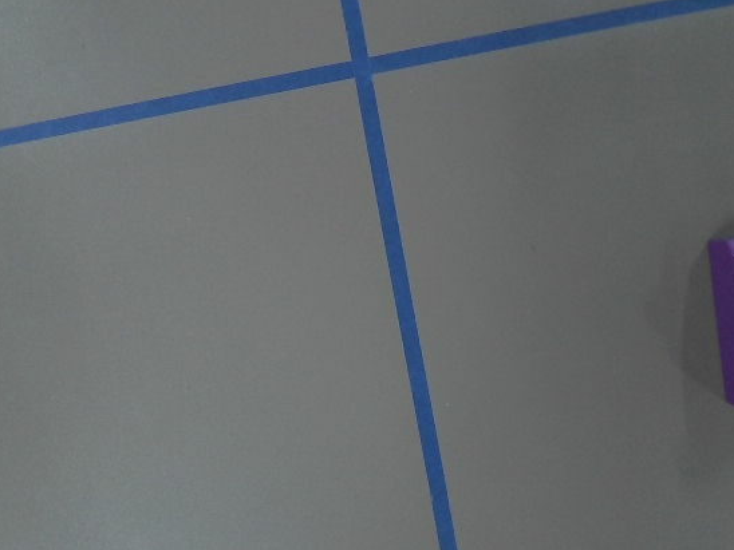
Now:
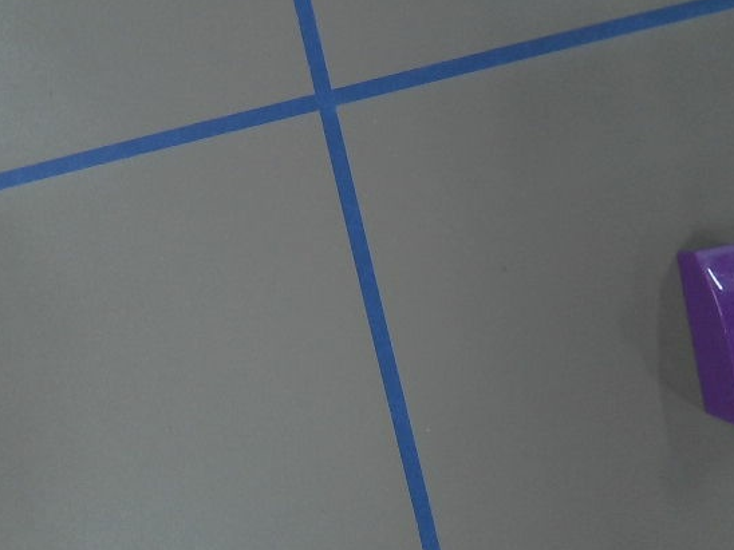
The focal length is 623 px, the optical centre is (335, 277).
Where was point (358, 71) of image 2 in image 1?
[396, 40]
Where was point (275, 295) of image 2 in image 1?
[300, 262]
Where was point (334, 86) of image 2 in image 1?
[371, 54]
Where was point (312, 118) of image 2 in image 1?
[347, 85]
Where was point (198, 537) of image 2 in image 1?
[211, 501]
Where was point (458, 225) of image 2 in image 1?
[489, 201]
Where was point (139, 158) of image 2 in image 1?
[170, 117]
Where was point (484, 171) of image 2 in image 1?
[518, 148]
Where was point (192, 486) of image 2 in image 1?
[207, 450]
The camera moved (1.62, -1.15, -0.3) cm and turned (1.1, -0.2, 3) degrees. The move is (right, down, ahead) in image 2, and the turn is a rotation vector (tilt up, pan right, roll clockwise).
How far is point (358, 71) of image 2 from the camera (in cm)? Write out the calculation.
Match in image 1: (396, 40)
Lens distortion: small
Without the rotation = (396, 40) rotated by (-1.1, 0.2, -3) degrees = (386, 51)
Disparity in x = 386 − 358 = 28 px
Pixels from centre = 386 − 335 = 51 px
Depth = (focal length × move right − pixels from centre × move ahead) / disparity = (623 × 1.62 − 51 × (-0.3)) / 28 = (1009.26 − (-15.3)) / 28 = 1024.56 / 28 = 36.6 cm
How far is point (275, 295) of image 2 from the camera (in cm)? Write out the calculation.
Match in image 1: (300, 262)
Lens distortion: small
Without the rotation = (300, 262) rotated by (-1.1, 0.2, -3) degrees = (302, 276)
Disparity in x = 302 − 275 = 27 px
Pixels from centre = 302 − 335 = -33 px
Depth = (focal length × move right − pixels from centre × move ahead) / disparity = (623 × 1.62 − (-33) × (-0.3)) / 27 = (1009.26 − 9.9) / 27 = 999.36 / 27 = 37.0 cm
